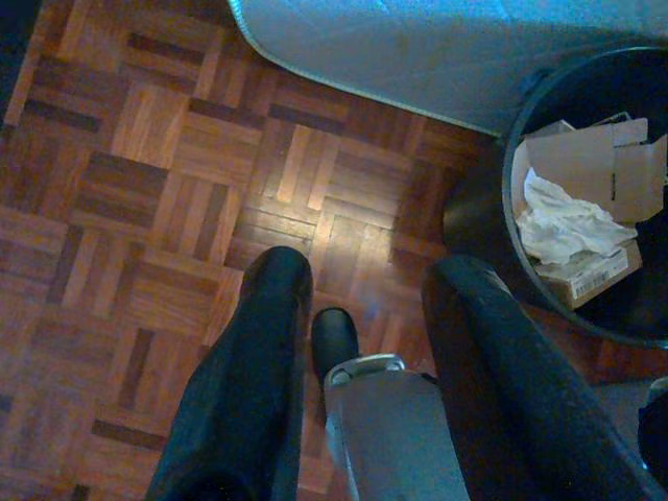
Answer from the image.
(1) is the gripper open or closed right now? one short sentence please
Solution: the gripper is open.
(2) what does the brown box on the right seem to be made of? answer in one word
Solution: cardboard
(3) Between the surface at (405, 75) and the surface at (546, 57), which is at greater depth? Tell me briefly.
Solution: The surface at (405, 75), by depth.
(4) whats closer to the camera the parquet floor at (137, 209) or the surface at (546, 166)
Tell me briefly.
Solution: The surface at (546, 166) is closer.
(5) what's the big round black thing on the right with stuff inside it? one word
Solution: bin
